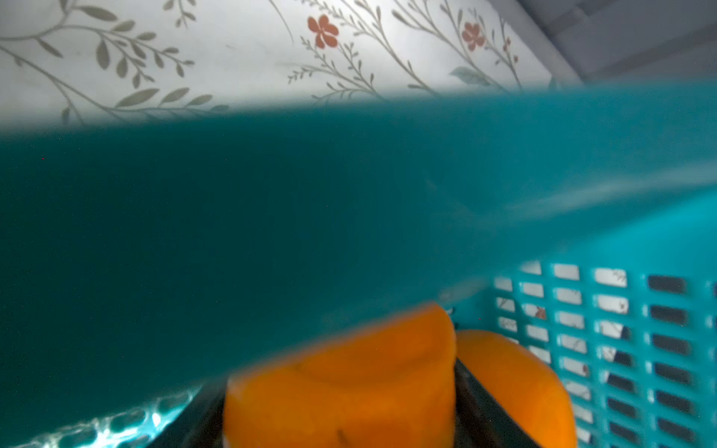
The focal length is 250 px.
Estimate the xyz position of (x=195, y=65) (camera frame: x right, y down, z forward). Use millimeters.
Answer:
(-59, -56, 97)

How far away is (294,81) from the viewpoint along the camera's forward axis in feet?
0.361

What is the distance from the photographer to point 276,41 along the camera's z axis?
0.107 m

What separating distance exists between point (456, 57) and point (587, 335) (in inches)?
5.76

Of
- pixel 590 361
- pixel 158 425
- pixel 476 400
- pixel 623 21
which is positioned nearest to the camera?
pixel 476 400

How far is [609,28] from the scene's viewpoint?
169mm

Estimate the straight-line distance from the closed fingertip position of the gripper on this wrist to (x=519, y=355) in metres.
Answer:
0.077

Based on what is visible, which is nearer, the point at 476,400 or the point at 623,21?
the point at 476,400

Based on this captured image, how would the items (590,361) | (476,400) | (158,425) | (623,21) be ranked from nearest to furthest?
(476,400), (158,425), (590,361), (623,21)

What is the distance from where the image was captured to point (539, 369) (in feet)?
0.349

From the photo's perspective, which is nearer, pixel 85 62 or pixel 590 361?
pixel 85 62

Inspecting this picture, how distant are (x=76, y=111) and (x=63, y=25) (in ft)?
0.086

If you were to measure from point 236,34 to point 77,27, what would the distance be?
0.166 ft

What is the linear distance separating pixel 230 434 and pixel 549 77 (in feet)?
0.773

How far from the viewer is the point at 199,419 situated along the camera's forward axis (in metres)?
0.063

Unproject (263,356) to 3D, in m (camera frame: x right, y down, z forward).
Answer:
(-0.025, 0.038, 0.075)

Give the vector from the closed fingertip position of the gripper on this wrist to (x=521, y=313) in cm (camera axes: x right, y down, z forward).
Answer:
(9.2, -0.5, 3.8)

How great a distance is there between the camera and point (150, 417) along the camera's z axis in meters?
0.094

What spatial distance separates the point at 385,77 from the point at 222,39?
2.87 inches

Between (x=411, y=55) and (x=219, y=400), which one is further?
(x=411, y=55)

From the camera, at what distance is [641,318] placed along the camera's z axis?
0.105 metres

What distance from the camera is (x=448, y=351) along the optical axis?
0.233 feet

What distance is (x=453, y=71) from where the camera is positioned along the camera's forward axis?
13.8 cm

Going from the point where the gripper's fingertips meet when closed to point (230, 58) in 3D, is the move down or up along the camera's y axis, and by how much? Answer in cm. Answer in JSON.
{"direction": "up", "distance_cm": 11.1}

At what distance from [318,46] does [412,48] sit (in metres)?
0.050

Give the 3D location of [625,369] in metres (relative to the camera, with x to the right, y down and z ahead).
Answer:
(0.121, 0.061, 0.110)

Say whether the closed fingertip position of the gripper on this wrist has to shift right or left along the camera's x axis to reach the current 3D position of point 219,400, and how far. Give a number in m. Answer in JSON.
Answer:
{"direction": "left", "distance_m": 0.036}
